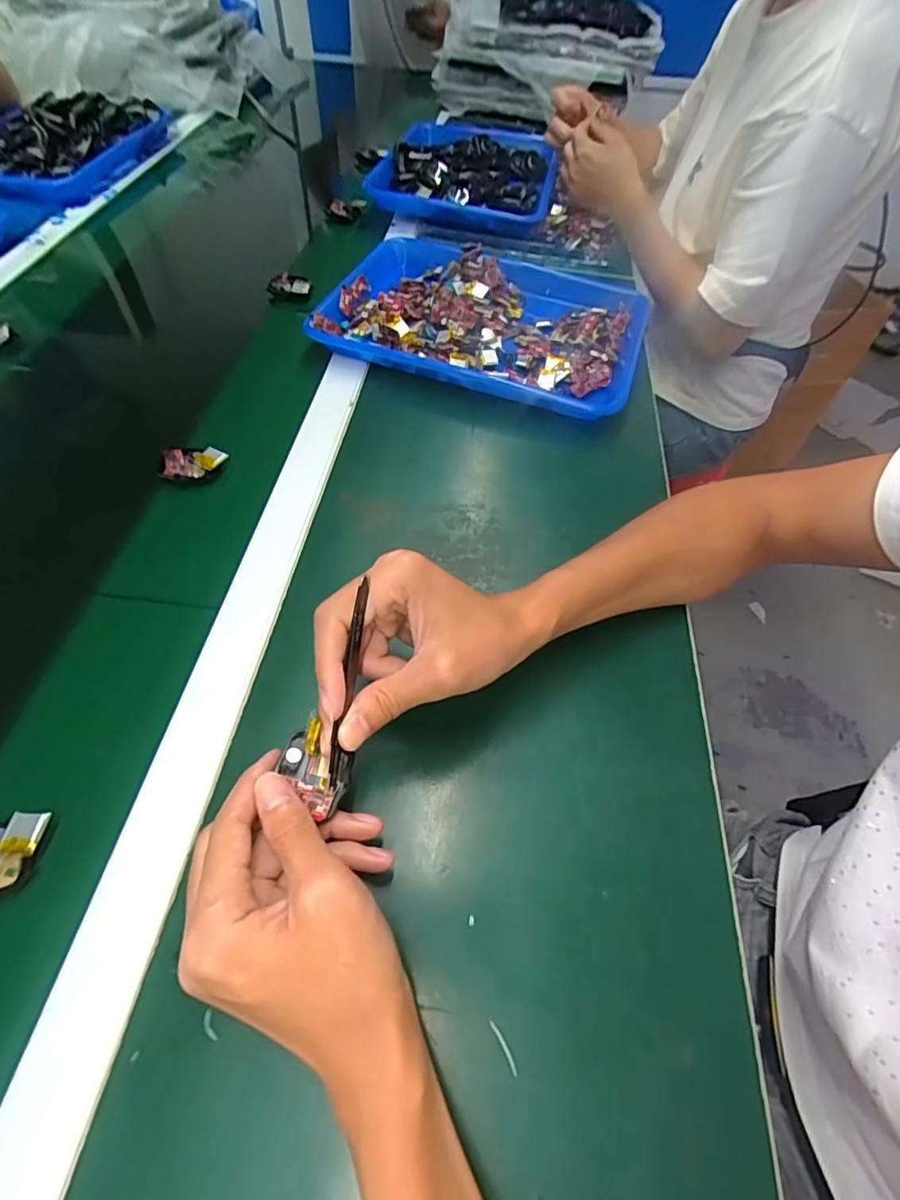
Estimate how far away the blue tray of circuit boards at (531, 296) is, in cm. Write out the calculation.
Opposite edges: (331, 291), (636, 370)
Actual size across the view: about 35.2 cm
Size in pixels = sqrt((636 - 331)^2 + (370 - 291)^2) = 315 px
Focal length: about 530 px
Distance from the camera = focal length * actual size / size in pixels = 530 * 35.2 / 315 = 59.2 cm
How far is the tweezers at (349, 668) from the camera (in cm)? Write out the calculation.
Opposite edges: (363, 577), (344, 784)
Actual size across the view: about 10.3 cm
Size in pixels = sqrt((363 - 344)^2 + (784 - 577)^2) = 208 px
Distance from the camera = focal length * actual size / size in pixels = 530 * 10.3 / 208 = 26.2 cm
